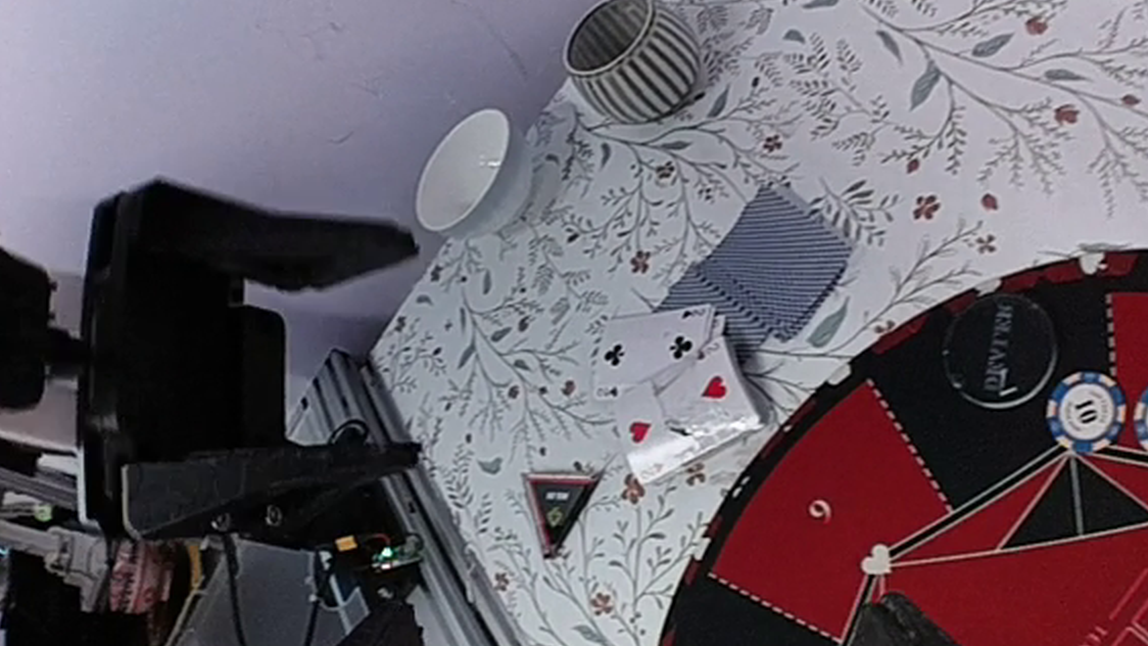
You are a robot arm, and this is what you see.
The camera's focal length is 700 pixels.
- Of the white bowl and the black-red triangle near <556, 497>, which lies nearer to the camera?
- the black-red triangle
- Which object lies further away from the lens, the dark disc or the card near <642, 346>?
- The card is further.
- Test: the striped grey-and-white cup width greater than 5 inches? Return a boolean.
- false
